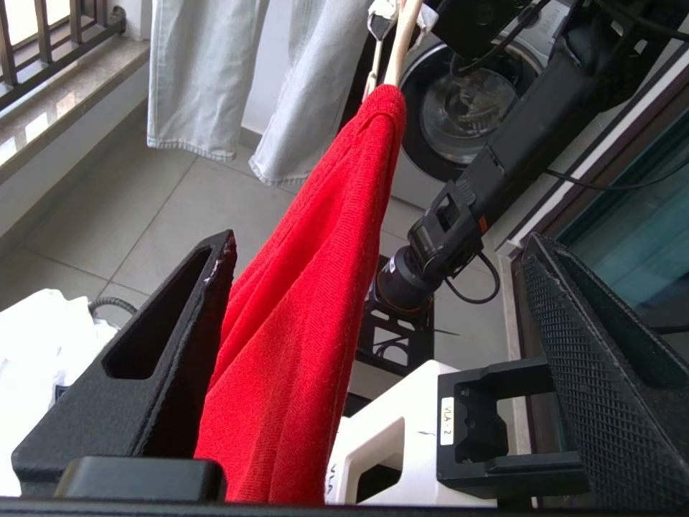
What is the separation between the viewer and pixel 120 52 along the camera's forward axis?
1.339m

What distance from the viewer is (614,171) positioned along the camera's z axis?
4.818ft

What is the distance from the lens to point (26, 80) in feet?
3.468

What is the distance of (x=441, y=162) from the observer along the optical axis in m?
1.606

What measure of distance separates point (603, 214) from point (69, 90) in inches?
63.75

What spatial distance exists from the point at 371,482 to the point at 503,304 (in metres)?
1.296

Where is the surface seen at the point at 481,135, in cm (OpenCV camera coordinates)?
(47.6, -42.7, 163.4)

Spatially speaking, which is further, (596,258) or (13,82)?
(596,258)

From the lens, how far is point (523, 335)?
1561 millimetres

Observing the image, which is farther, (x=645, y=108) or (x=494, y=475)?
(x=645, y=108)

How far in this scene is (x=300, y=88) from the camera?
33.34 inches

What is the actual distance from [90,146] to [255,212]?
1.660 ft

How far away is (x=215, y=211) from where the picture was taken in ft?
4.780

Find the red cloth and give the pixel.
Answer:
(310, 287)

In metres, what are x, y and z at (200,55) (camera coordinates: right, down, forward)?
(-0.268, -0.377, 0.871)

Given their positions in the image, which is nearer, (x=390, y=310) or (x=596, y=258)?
(x=390, y=310)

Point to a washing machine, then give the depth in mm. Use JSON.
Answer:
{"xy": [468, 108], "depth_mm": 1668}

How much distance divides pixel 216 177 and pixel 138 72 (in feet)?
1.240

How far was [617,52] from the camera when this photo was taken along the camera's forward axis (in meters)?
0.399
